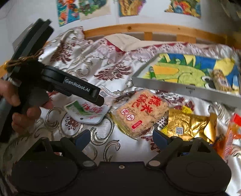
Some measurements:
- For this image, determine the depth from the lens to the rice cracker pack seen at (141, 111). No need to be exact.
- 22 centimeters
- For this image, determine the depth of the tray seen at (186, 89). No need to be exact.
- 25 centimeters
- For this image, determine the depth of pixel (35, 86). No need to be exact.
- 12 centimeters
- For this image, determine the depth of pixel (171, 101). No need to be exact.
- 24 centimeters
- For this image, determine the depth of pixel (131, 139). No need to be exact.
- 20 centimeters
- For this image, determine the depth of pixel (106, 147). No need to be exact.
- 19 centimeters
